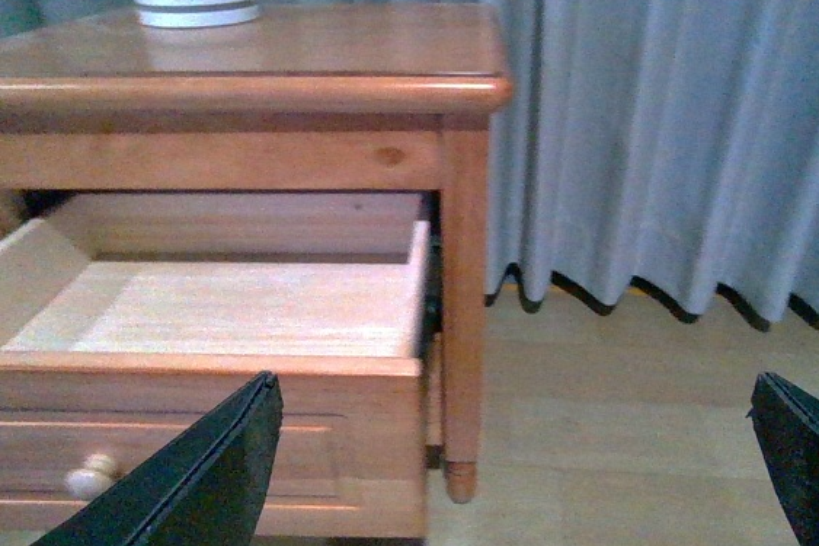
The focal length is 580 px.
> Where do I need to move, side to side and up and down, to be pointing at the knob seen at (85, 482)?
left by 9.8 inches and down by 9.1 inches
> Robot self-check: advance 4 inches in gripper direction; still short of the knob seen at (85, 482)?
yep
